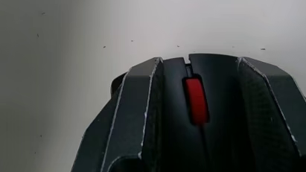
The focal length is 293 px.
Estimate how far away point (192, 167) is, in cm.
8.5
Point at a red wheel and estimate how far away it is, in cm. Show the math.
Position in the image: (193, 98)
Edges: (193, 78), (201, 125)
Span in the image = sqrt((201 - 193)^2 + (125 - 78)^2) = 48 px
Physical span ≈ 1.5 cm
Depth = focal length * physical span / span in the image = 293 * 1.5 / 48 = 9.2 cm
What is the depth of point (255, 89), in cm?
8.2
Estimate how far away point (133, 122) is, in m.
0.064
